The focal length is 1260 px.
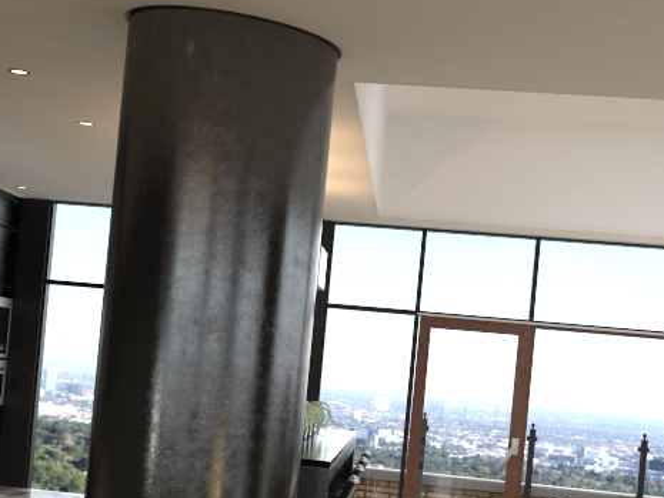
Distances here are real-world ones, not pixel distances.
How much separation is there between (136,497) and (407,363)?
21.0 feet

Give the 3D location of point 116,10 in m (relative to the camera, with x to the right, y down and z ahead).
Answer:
(-0.78, -0.86, 4.60)

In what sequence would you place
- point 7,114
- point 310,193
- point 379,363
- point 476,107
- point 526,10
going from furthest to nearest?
1. point 379,363
2. point 476,107
3. point 7,114
4. point 310,193
5. point 526,10

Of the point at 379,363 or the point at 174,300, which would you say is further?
the point at 379,363

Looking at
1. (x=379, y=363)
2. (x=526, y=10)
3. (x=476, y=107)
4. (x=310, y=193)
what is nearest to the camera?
(x=526, y=10)

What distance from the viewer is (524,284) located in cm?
1060

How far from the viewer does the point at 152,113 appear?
4468 millimetres

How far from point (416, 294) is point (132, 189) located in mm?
6363

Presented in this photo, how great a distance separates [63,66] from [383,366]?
18.3 feet

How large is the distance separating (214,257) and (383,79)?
1.34 metres

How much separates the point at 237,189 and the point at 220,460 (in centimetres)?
97

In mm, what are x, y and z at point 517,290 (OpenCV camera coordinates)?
(1517, 351, 10597)

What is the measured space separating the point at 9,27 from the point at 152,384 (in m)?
1.61

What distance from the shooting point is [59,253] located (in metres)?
10.9

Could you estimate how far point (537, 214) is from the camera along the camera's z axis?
32.9ft

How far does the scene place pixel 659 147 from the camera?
1003 centimetres

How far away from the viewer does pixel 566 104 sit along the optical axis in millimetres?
9813

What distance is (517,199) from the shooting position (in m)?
10.1

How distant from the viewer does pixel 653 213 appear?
9.98 metres

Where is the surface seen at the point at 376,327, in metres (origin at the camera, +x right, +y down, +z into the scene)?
(0.37, 0.66, 10.64)

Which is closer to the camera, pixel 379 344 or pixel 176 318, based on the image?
pixel 176 318

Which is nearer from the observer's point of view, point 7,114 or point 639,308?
point 7,114

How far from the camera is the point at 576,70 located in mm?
5012
